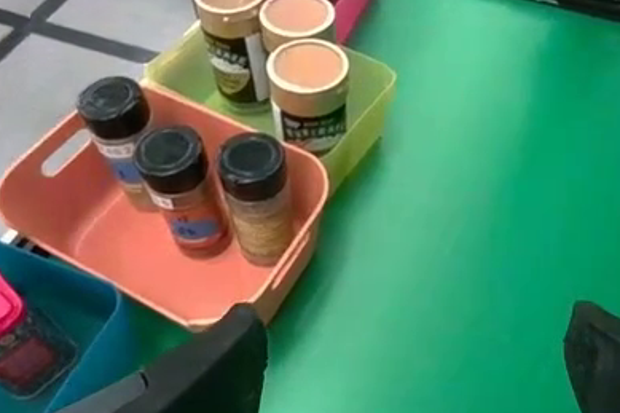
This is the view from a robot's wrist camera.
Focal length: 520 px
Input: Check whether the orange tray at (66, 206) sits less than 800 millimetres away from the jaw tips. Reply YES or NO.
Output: YES.
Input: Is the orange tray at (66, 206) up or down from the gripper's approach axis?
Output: Down.
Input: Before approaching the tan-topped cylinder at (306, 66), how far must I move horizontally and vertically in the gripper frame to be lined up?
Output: Left 55 millimetres, then up 47 millimetres.
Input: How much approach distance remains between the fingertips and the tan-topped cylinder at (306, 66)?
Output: 298 millimetres.
